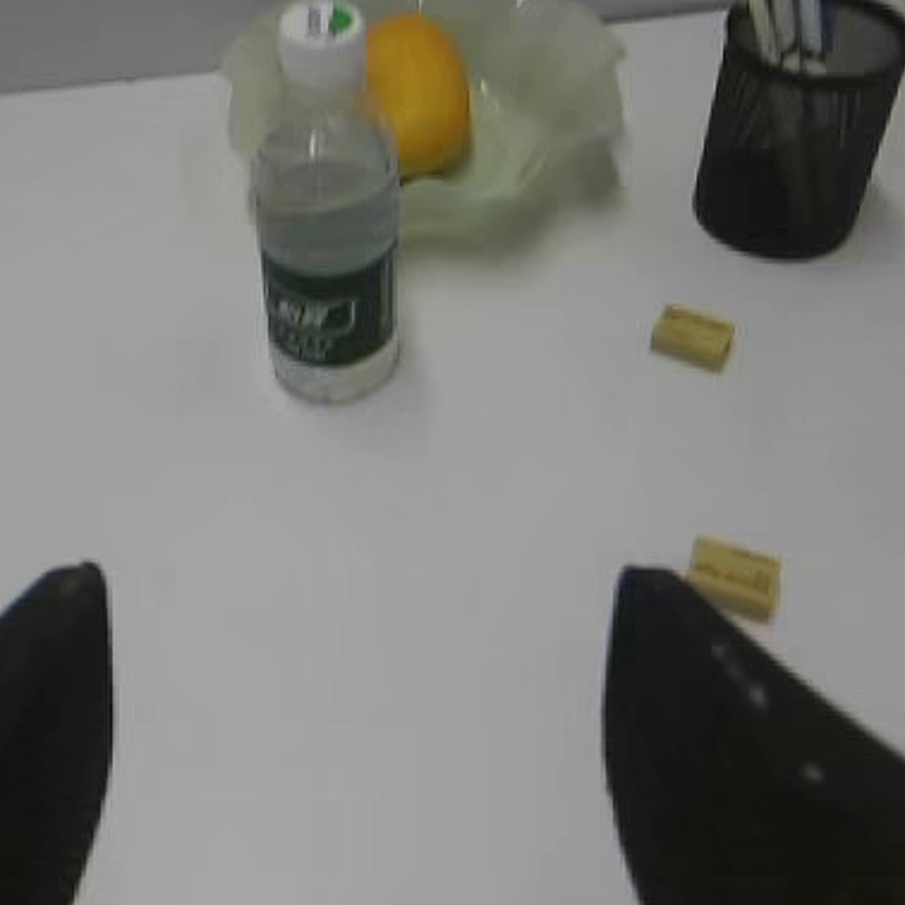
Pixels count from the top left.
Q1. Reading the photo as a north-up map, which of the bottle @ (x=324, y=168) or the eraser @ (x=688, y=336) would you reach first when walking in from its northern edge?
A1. The bottle

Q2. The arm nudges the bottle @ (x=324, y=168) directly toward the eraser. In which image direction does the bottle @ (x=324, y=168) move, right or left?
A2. Right

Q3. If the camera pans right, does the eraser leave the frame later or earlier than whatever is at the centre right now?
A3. Later

